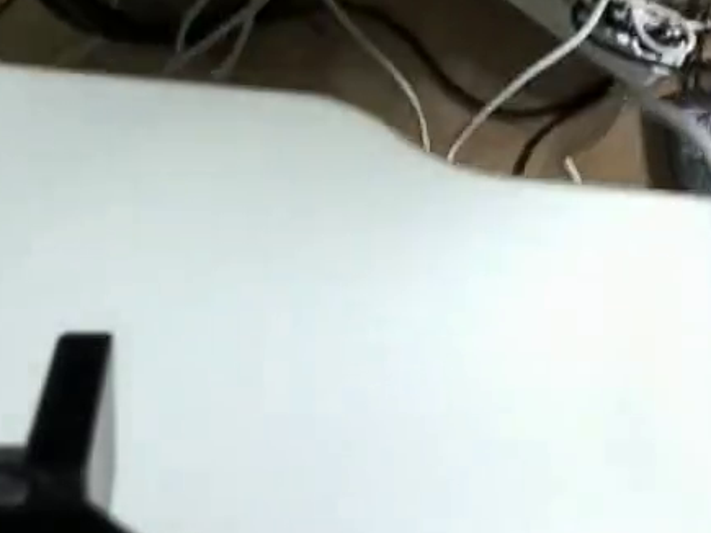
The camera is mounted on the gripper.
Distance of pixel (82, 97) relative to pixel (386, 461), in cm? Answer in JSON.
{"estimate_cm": 24}
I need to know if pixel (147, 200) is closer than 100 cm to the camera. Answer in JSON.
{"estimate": true}
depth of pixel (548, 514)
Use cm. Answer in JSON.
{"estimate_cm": 59}
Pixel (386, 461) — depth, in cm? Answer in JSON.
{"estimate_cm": 59}
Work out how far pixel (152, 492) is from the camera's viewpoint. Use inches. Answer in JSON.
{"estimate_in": 24}
